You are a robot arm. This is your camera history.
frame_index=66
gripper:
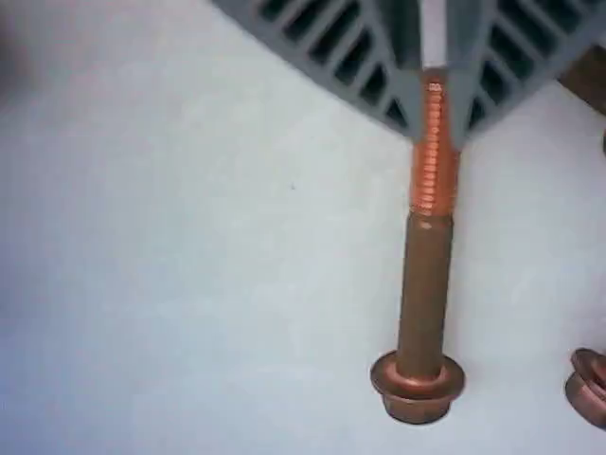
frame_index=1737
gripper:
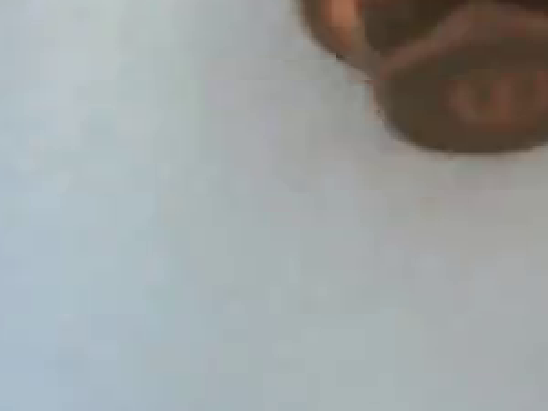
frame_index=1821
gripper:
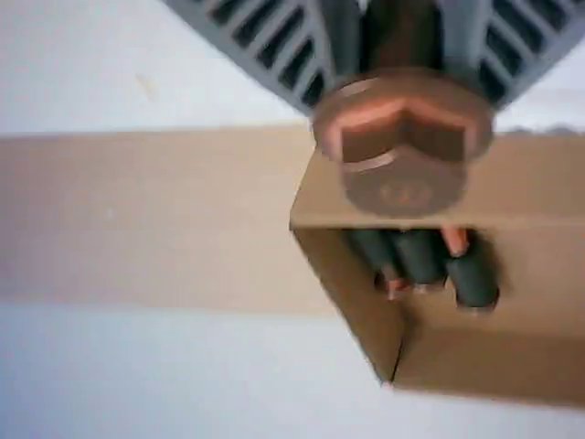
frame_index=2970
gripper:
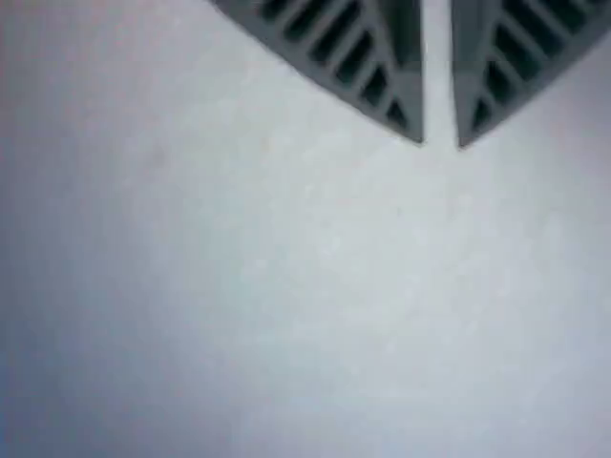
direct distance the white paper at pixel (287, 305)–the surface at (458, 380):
2.8 inches.
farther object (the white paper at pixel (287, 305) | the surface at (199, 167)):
The surface at (199, 167).
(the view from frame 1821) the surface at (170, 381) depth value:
16.5 inches.
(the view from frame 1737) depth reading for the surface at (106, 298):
5.6 inches.
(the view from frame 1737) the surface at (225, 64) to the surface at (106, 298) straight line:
1.8 inches.
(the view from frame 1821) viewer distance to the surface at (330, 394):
14.5 inches.
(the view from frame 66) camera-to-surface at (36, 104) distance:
7.4 inches.
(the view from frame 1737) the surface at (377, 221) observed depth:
5.2 inches.
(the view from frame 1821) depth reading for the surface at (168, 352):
16.1 inches.
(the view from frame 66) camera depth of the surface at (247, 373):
6.4 inches.
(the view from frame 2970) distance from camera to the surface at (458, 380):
6.5 inches.
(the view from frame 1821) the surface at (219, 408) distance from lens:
16.2 inches.
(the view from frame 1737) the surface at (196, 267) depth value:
5.4 inches.
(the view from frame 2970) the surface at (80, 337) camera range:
6.6 inches.
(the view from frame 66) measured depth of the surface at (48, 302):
6.8 inches.
